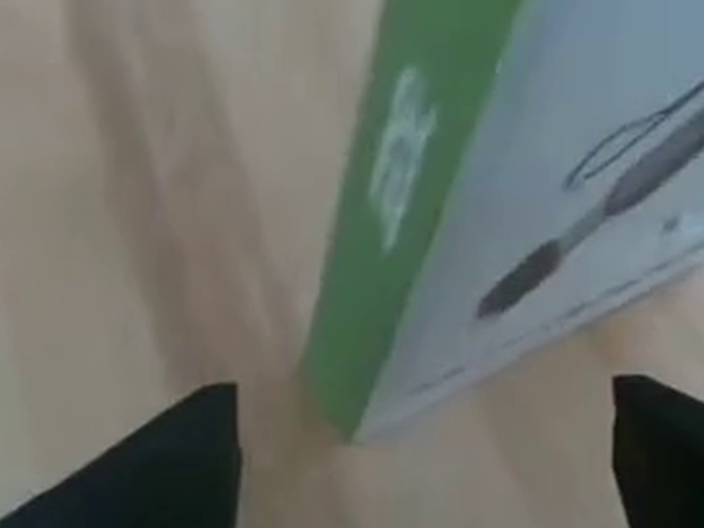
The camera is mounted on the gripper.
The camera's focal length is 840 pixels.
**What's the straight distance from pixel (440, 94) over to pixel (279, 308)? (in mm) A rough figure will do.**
71

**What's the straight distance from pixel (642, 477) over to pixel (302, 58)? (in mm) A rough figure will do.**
110

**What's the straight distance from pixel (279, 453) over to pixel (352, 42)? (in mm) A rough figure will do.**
92

